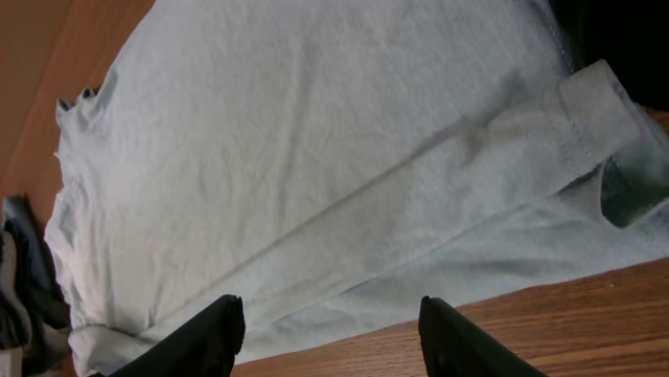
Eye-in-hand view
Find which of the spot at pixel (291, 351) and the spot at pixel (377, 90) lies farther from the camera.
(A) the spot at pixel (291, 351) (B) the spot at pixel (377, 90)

(A)

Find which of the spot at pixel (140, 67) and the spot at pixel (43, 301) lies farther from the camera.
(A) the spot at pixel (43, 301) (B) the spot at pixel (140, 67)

(A)

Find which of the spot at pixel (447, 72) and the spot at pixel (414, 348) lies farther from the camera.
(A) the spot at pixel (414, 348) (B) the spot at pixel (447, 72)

(A)

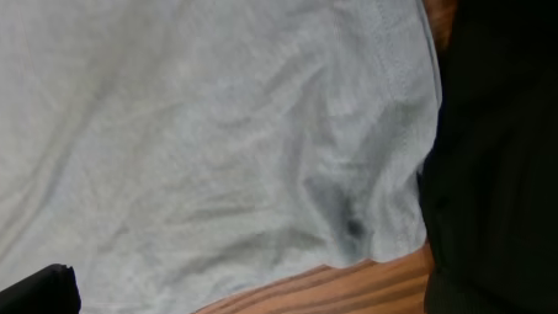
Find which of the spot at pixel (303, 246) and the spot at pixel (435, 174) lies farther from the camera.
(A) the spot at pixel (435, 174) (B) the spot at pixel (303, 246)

(B)

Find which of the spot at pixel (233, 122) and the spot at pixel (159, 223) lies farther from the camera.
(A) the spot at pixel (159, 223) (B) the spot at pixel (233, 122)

(A)

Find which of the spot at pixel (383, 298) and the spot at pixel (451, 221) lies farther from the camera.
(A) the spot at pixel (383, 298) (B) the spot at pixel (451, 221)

(A)

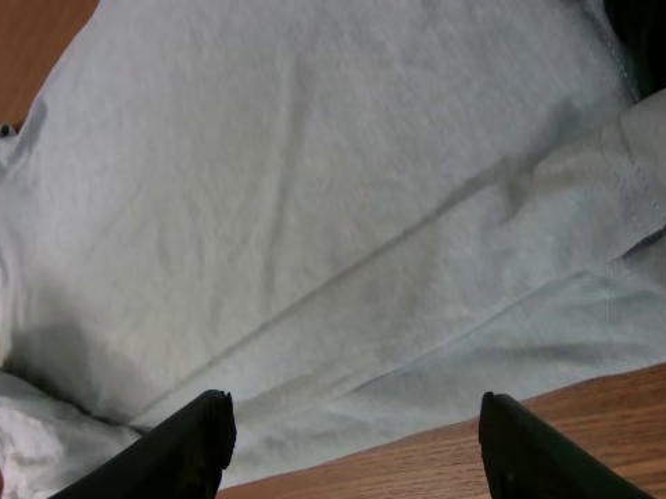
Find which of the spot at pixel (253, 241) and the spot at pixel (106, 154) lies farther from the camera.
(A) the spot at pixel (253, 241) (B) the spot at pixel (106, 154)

(B)

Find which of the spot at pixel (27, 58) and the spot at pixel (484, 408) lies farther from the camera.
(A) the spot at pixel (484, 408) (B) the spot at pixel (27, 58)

(B)

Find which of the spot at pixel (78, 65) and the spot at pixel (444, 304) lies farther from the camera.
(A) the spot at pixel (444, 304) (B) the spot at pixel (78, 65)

(B)

